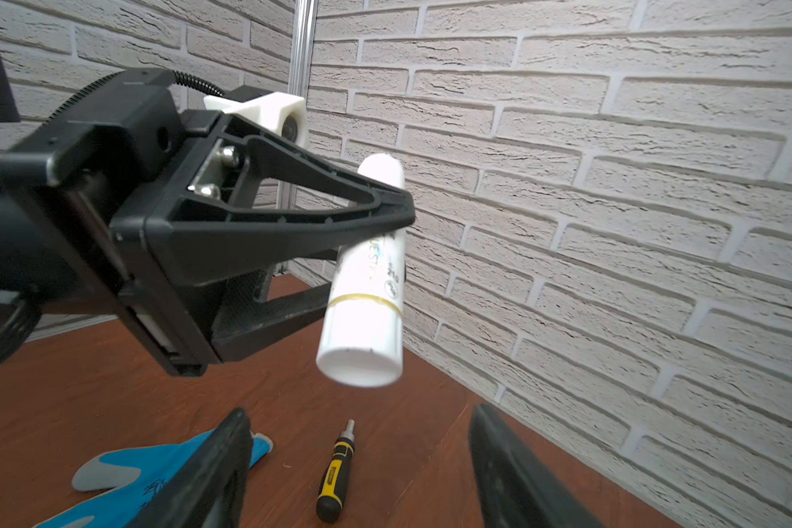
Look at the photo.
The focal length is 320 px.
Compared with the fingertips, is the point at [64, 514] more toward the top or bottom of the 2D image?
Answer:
Bottom
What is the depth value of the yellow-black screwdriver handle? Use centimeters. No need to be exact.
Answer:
About 33 centimetres
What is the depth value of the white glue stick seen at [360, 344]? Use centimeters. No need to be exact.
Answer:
About 8 centimetres
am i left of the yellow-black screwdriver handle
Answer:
Nope
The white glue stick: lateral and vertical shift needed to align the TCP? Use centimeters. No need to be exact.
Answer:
Right by 0 centimetres; up by 3 centimetres
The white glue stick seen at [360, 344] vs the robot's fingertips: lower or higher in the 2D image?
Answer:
Higher
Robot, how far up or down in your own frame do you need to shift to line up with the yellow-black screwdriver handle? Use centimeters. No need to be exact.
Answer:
Down by 27 centimetres
